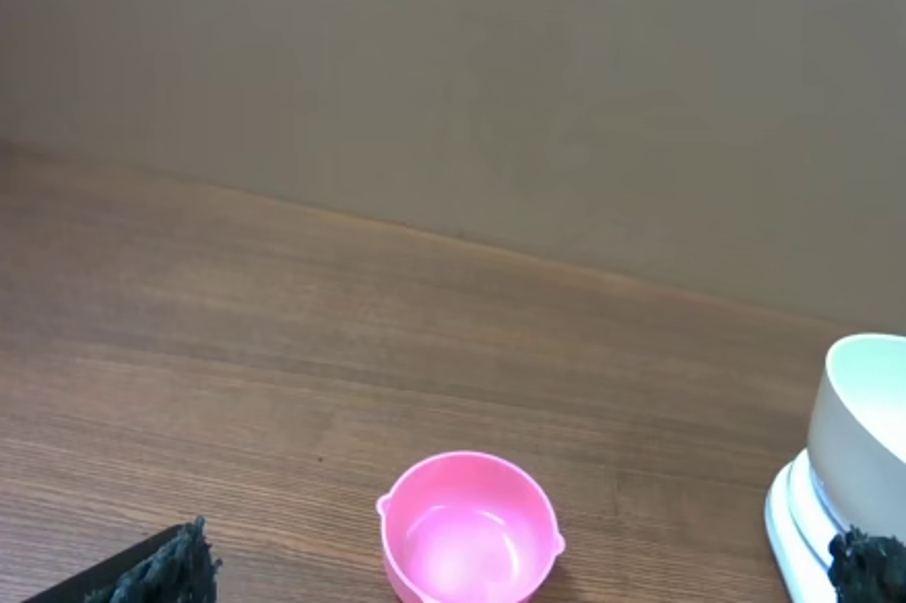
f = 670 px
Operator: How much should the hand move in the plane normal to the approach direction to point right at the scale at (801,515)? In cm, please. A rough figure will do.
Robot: It's 13 centimeters right and 16 centimeters down in the gripper's frame.
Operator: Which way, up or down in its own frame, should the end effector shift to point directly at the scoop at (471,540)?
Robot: It's down in the gripper's frame.
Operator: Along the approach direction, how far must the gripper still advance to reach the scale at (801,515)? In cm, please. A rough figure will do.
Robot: I'd say 19 centimeters.
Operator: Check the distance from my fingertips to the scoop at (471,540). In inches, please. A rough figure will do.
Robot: I estimate 9 inches.
